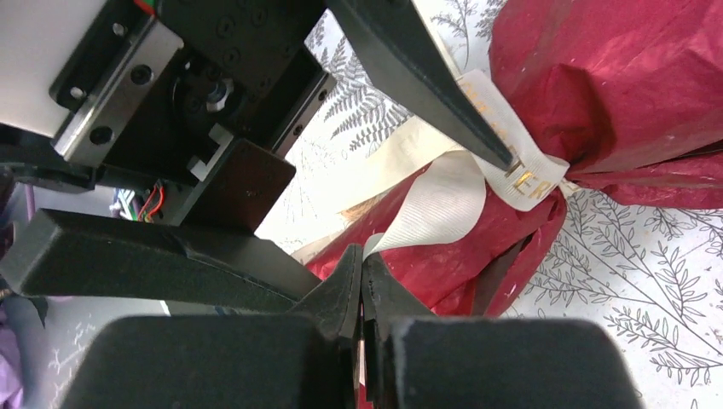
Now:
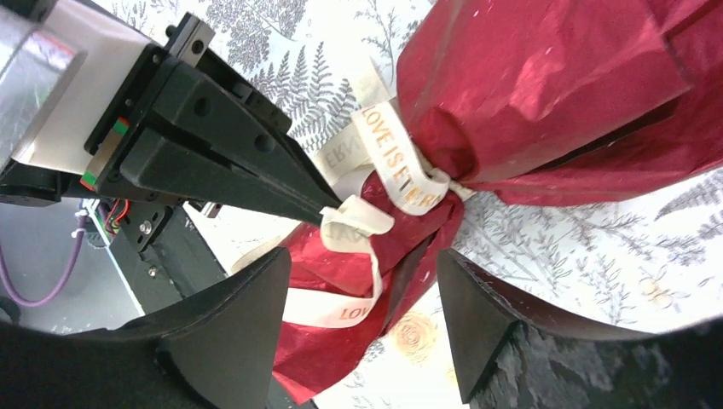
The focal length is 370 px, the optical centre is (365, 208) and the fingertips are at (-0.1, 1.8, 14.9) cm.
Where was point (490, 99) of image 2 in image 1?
[654, 46]
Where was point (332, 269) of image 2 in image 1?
[397, 275]
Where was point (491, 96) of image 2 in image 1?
[656, 42]
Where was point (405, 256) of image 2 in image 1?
[490, 263]
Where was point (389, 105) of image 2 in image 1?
[482, 74]
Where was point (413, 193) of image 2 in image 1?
[525, 180]
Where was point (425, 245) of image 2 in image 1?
[515, 251]
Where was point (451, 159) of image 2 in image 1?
[560, 142]
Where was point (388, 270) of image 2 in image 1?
[467, 280]
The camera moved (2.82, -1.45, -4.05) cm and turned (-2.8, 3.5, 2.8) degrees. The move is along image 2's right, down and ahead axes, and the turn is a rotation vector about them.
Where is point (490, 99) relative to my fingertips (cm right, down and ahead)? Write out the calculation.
In image 1: (654, 46)
Lens distortion: small
Corrected for the turn = (654, 46) rotated by (2.8, -3.5, -2.8) degrees = (617, 18)
Shift in x = 617 - 490 = 127 px
Pixels from centre = 617 - 365 = 252 px
Depth = (focal length * move right - pixels from centre * move ahead) / shift = (370 * 2.82 - 252 * (-4.05)) / 127 = (1043.4 - (-1020.6)) / 127 = 2064 / 127 = 16.3 cm
Right of the camera = (x - centre x) * depth / focal length = (490 - 365) * 16.3 / 370 = 5.5 cm
Down from the camera = (y - centre y) * depth / focal length = (99 - 208) * 16.3 / 370 = -4.8 cm
Offset = (right, down, depth) - fingertips = (5.5, -4.8, 16.3) - (-0.1, 1.8, 14.9) = (5.6, -6.6, 1.4) cm
Would the fingertips close on that exact spot? no
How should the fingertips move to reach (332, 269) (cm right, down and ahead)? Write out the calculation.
In image 1: (397, 275)
Lens distortion: small
Corrected for the turn = (397, 275) rotated by (2.8, -3.5, -2.8) degrees = (377, 255)
Shift in x = 377 - 332 = 45 px
Pixels from centre = 377 - 365 = 12 px
Depth = (focal length * move right - pixels from centre * move ahead) / shift = (370 * 2.82 - 12 * (-4.05)) / 45 = (1043.4 - (-48.6)) / 45 = 1092 / 45 = 24.3 cm
Right of the camera = (x - centre x) * depth / focal length = (332 - 365) * 24.3 / 370 = -2.2 cm
Down from the camera = (y - centre y) * depth / focal length = (269 - 208) * 24.3 / 370 = 4.0 cm
Offset = (right, down, depth) - fingertips = (-2.2, 4.0, 24.3) - (-0.1, 1.8, 14.9) = (-2.1, 2.2, 9.4) cm
Would the fingertips close on that exact spot? no
